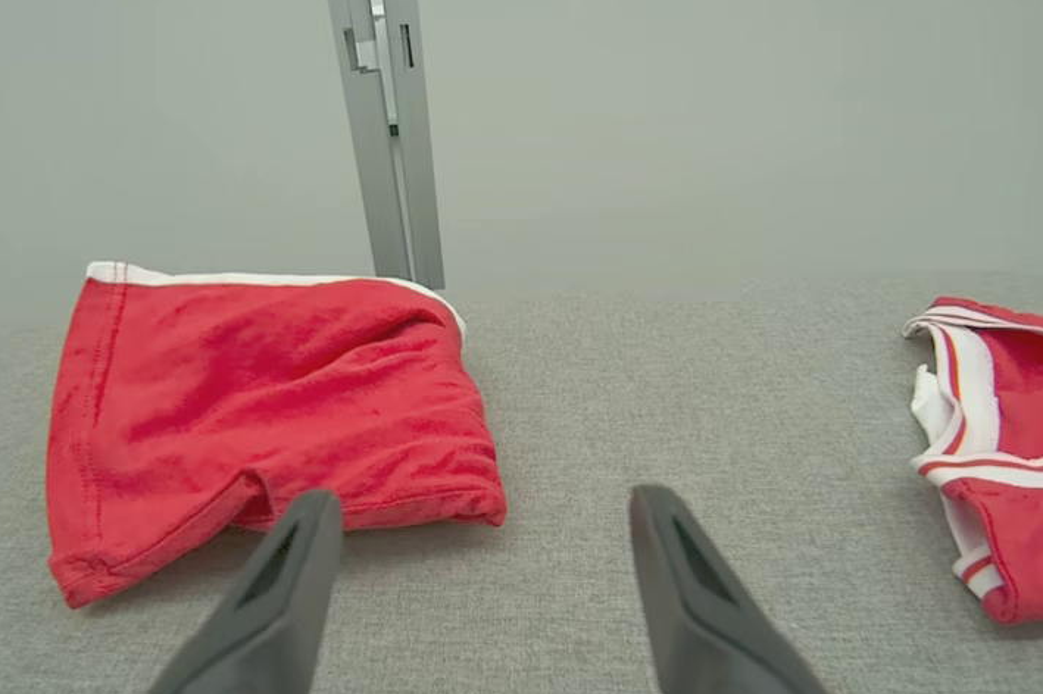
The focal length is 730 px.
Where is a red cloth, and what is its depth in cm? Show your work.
Position in the image: (258, 385)
Edge pixels: (49, 442), (460, 362)
Apparent size = sqrt((460 - 49)^2 + (442 - 362)^2) = 419 px
Actual size: about 16.1 cm
Depth = focal length * actual size / apparent size = 730 * 16.1 / 419 = 28.1 cm
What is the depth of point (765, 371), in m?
0.34
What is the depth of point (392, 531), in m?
0.26
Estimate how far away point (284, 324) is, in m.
0.30
